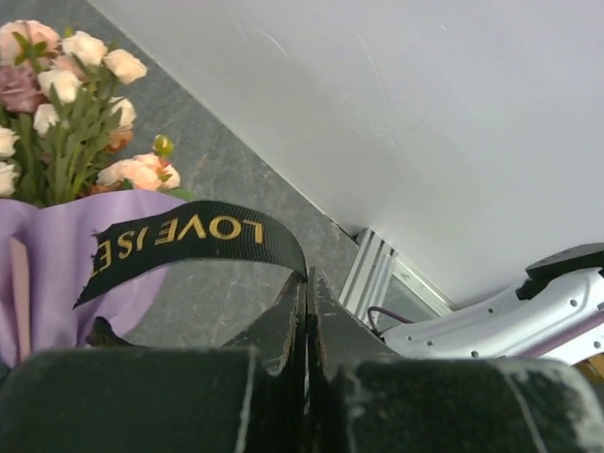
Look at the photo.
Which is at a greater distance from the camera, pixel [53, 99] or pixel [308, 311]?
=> pixel [53, 99]
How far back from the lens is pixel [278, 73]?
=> roughly 688 millimeters
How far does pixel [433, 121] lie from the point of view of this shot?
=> roughly 643 millimeters
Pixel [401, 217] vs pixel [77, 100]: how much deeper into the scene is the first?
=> roughly 330 millimeters
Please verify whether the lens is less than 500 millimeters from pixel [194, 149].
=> no
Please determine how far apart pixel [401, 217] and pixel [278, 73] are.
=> roughly 358 millimeters
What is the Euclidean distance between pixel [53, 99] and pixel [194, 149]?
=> roughly 243 millimeters
